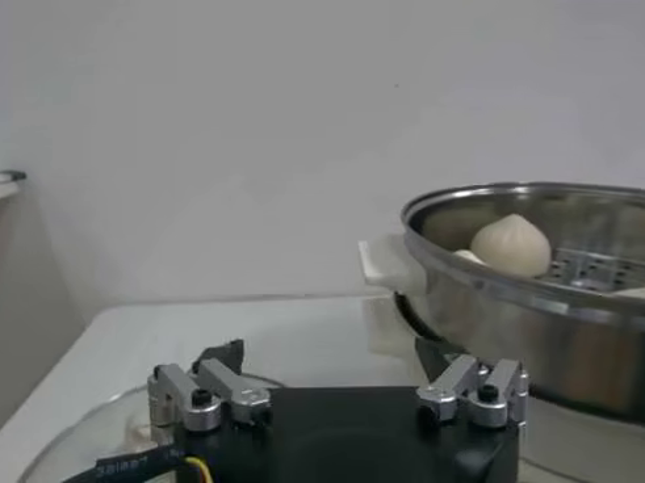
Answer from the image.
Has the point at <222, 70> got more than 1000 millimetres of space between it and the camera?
No.

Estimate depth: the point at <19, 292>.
681 millimetres.

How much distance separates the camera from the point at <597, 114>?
640 millimetres.

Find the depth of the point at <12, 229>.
647 millimetres.

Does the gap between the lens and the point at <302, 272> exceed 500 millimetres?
Yes.

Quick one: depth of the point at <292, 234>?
679 millimetres.

